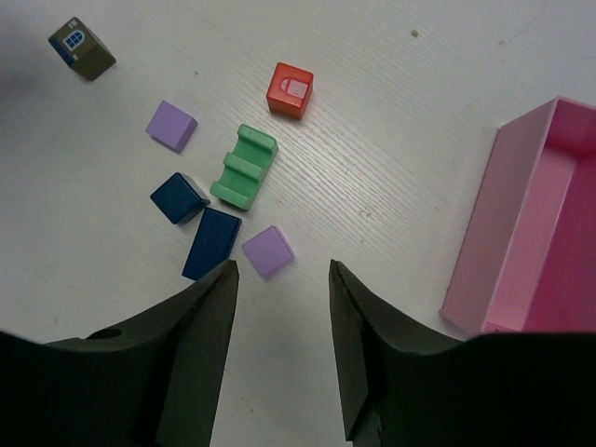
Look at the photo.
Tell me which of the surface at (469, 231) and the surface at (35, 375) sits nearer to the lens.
The surface at (35, 375)
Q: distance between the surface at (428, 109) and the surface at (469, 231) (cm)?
About 10.7 cm
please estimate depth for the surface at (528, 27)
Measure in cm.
About 30.2 cm
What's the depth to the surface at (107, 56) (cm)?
About 29.6 cm
